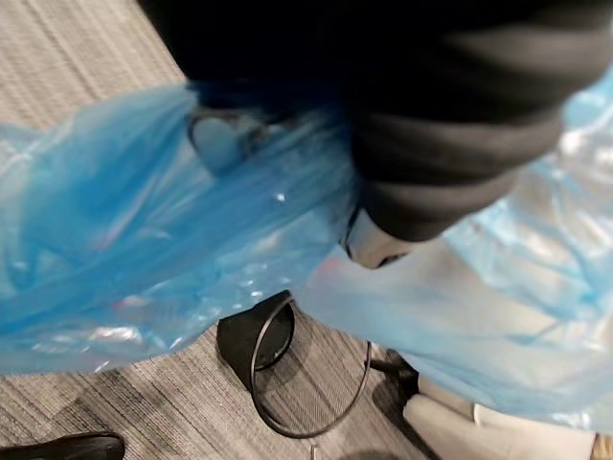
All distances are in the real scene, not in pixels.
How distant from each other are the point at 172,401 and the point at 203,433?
0.313ft

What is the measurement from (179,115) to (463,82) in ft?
0.27

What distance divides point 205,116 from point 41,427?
0.61 meters

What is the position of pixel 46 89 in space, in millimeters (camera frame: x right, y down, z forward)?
(-430, -237, 461)

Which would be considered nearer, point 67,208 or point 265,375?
point 67,208

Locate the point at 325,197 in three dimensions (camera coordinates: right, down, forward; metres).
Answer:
(0.003, -0.012, 0.084)

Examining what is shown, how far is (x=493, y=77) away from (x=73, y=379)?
63.5 cm

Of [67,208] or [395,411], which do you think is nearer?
[67,208]

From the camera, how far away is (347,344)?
0.78 m

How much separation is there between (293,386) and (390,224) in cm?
71.6

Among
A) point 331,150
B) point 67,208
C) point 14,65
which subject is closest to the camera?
point 331,150

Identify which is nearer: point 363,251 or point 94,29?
point 363,251

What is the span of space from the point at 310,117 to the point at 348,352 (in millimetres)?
788

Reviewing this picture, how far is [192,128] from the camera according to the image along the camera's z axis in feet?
0.30

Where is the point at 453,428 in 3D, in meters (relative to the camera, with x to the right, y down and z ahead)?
(0.275, 0.380, 0.579)

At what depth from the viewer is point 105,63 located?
1.672 ft

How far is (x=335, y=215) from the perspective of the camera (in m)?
0.09

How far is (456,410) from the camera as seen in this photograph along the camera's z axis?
0.59 m

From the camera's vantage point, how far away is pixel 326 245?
0.09m

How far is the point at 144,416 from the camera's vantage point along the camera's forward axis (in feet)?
1.68

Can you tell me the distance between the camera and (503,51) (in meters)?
0.04

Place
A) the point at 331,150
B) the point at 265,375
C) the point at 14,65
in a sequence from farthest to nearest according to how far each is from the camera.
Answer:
the point at 265,375 > the point at 14,65 > the point at 331,150

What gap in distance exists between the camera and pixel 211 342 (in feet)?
1.92
